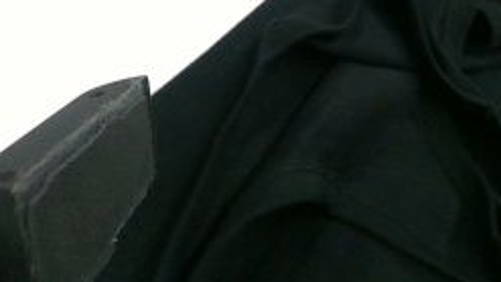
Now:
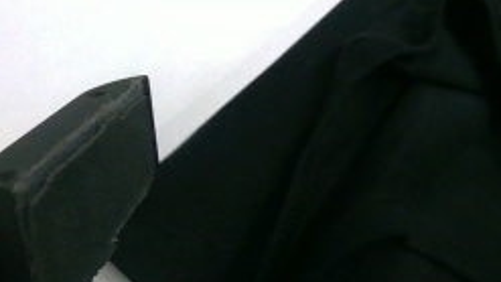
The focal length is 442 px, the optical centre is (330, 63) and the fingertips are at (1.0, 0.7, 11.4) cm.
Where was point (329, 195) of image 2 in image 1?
[249, 170]
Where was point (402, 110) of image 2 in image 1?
[323, 87]
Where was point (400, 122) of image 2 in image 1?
[320, 99]
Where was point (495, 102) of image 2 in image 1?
[424, 77]
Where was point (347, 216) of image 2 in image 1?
[261, 186]
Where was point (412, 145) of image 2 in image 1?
[329, 118]
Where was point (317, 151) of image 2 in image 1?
[238, 129]
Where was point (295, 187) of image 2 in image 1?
[211, 162]
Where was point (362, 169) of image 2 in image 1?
[280, 144]
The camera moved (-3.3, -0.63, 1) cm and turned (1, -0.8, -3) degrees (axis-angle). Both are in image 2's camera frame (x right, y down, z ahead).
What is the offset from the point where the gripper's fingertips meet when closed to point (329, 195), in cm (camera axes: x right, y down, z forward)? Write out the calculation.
Same point in image 1: (249, 170)
Lens distortion: small
With the camera's turn undone = (249, 170) rotated by (-1, 0.8, 3) degrees = (249, 174)
Shift in x = 249 - 329 = -80 px
Pixels from centre = 249 - 330 = -81 px
Depth = (focal length * move right - pixels from centre * move ahead) / shift = (442 * (-3.3) - (-81) * 1) / (-80) = (-1458.6 - (-81)) / (-80) = -1377.6 / (-80) = 17.2 cm
Right of the camera = (x - centre x) * depth / focal length = (329 - 330) * 17.2 / 442 = 0.0 cm
Down from the camera = (y - centre y) * depth / focal length = (195 - 63) * 17.2 / 442 = 5.1 cm
Offset = (right, down, depth) - fingertips = (0.0, 5.1, 17.2) - (1.0, 0.7, 11.4) = (-1.0, 4.4, 5.8) cm
Would the fingertips close on that exact spot? no
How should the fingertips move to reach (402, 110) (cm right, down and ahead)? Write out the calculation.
Same point in image 1: (323, 87)
Lens distortion: small
With the camera's turn undone = (323, 87) rotated by (-1, 0.8, 3) degrees = (328, 94)
Shift in x = 328 - 402 = -74 px
Pixels from centre = 328 - 330 = -2 px
Depth = (focal length * move right - pixels from centre * move ahead) / shift = (442 * (-3.3) - (-2) * 1) / (-74) = (-1458.6 - (-2)) / (-74) = -1456.6 / (-74) = 19.7 cm
Right of the camera = (x - centre x) * depth / focal length = (402 - 330) * 19.7 / 442 = 3.2 cm
Down from the camera = (y - centre y) * depth / focal length = (110 - 63) * 19.7 / 442 = 2.1 cm
Offset = (right, down, depth) - fingertips = (3.2, 2.1, 19.7) - (1.0, 0.7, 11.4) = (2.2, 1.4, 8.3) cm
Would the fingertips close on that exact spot? no
